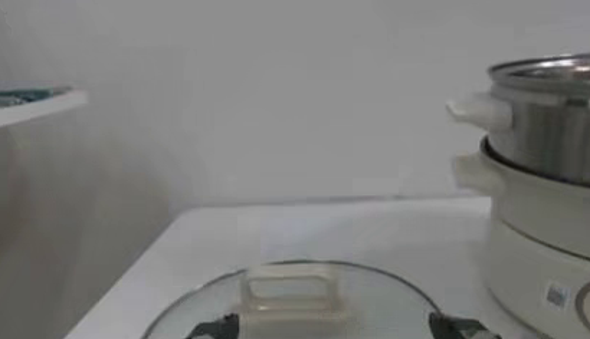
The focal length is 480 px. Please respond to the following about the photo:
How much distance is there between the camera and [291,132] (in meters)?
0.767

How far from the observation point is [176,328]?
0.457 metres

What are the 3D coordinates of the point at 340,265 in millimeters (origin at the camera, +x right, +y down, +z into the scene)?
(54, 114, 557)

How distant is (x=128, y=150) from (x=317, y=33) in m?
0.364

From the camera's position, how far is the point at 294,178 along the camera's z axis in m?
0.787

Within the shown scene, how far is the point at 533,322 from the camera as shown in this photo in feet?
1.287

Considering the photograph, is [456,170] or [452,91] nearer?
[456,170]

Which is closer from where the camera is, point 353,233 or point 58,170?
point 353,233

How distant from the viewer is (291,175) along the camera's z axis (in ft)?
2.580

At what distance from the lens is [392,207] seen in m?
0.740

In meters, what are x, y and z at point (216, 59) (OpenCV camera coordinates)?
(-0.120, -0.167, 0.752)

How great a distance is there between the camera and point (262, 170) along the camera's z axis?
79.0 cm

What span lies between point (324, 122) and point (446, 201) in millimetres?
229

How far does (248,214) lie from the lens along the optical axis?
0.757 m

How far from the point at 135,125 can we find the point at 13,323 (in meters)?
0.498

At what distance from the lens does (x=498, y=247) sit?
1.423ft

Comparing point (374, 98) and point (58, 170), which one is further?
point (58, 170)

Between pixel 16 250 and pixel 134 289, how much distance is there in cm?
46.4

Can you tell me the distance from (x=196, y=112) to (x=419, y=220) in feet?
1.274

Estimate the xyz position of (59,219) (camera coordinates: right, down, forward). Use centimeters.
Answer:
(-42.1, 9.0, 85.2)

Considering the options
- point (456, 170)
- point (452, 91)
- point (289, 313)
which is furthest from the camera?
point (452, 91)

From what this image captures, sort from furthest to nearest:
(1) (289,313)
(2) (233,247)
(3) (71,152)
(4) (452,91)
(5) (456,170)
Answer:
(3) (71,152)
(4) (452,91)
(2) (233,247)
(5) (456,170)
(1) (289,313)

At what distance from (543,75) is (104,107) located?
64.2cm
